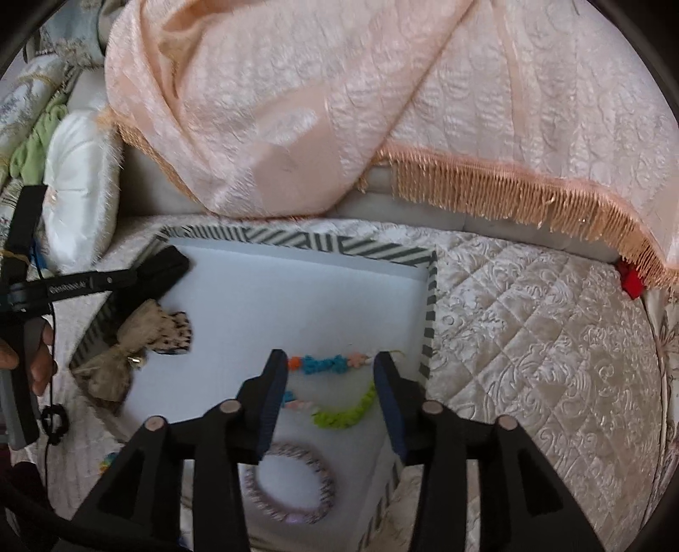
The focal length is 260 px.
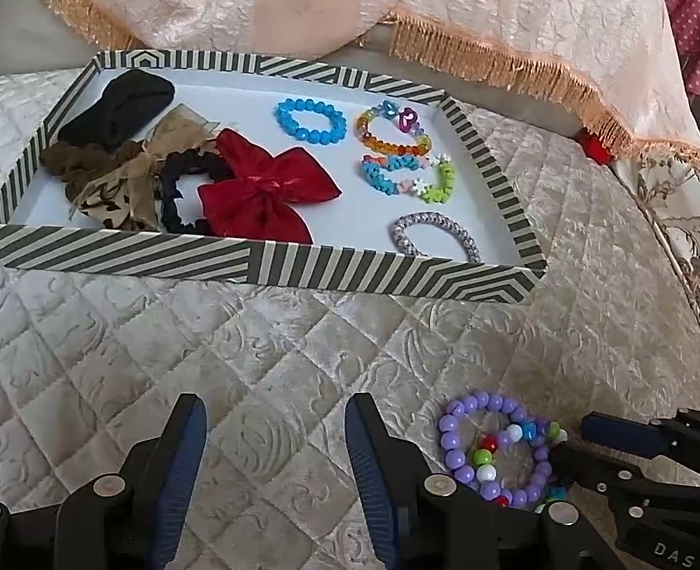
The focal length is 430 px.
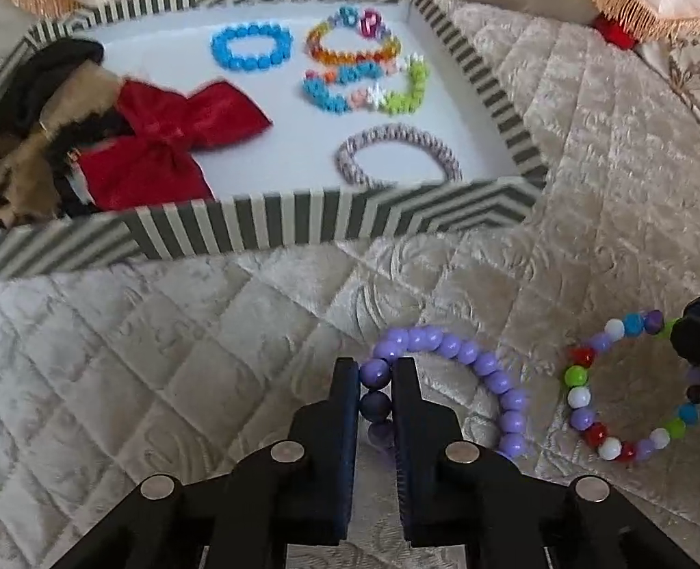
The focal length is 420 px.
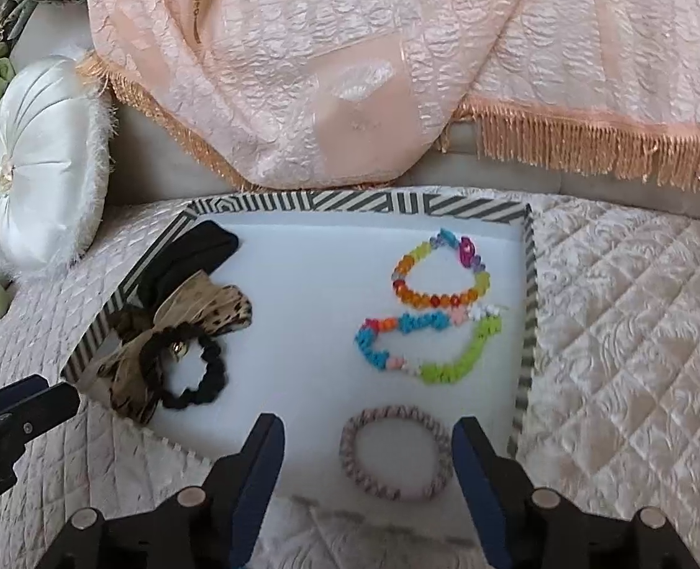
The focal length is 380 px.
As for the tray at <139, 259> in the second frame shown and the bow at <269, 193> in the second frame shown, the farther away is the bow.
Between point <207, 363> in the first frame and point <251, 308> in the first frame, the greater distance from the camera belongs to point <251, 308> in the first frame.
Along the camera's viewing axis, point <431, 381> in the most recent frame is 20.8 centimeters out.
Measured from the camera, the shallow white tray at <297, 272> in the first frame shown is 24.2 centimeters away.
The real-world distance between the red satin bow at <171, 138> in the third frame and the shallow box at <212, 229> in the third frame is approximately 5.6 centimeters.
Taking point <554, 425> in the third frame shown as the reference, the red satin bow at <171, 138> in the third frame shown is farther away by 2.6 centimeters.
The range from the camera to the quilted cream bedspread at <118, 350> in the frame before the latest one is 15.3 centimeters.
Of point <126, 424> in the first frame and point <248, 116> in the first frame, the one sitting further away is point <248, 116> in the first frame.
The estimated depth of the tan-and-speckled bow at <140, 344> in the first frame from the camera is 18.6 centimeters.
